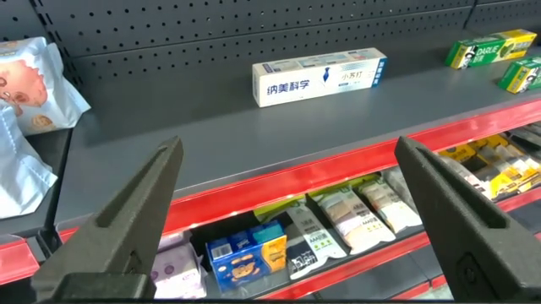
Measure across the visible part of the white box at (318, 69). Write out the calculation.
Actual size ≈ 6.7 cm
Edges: (316, 54), (322, 95)
Apparent size = sqrt((322 - 316)^2 + (95 - 54)^2) = 41 px
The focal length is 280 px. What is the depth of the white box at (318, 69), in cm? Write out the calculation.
Distance from the camera = focal length * actual size / apparent size = 280 * 6.7 / 41 = 45.8 cm
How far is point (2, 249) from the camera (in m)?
0.282
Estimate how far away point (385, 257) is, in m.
0.740
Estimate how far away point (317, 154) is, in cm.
35.9
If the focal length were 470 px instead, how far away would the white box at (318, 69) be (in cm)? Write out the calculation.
Distance from the camera = focal length * actual size / apparent size = 470 * 6.7 / 41 = 76.8 cm
